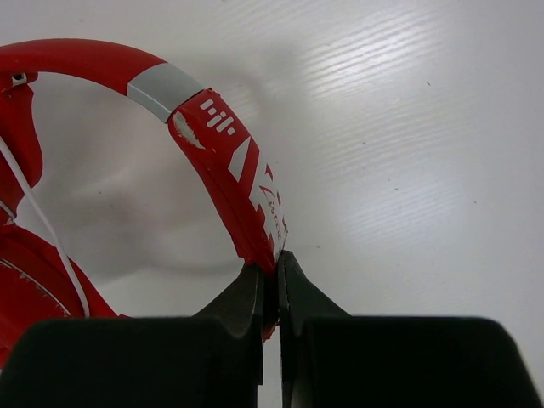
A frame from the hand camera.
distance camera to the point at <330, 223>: 260 millimetres
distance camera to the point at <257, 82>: 226 millimetres
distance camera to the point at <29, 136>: 147 millimetres
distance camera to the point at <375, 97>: 227 millimetres
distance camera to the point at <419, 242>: 265 millimetres
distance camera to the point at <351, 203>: 255 millimetres
